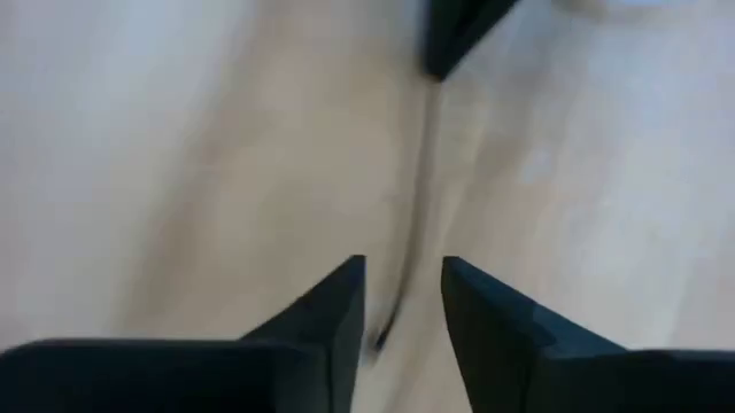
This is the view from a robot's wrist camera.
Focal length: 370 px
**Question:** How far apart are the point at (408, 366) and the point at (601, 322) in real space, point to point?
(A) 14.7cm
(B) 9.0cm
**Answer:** (B)

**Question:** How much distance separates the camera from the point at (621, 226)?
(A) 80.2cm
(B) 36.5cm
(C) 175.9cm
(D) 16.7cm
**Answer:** (D)

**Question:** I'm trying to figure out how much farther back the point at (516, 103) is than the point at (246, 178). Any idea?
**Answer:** 2.1cm.

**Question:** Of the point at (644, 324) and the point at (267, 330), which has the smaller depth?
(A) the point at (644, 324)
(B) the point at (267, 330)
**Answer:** (B)

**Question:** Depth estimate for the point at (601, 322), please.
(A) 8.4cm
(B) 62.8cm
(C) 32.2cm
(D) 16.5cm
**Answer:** (D)

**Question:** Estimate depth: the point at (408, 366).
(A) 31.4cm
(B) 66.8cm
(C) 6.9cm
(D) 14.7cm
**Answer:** (D)

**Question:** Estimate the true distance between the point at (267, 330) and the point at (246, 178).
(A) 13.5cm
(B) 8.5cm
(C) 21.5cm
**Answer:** (B)

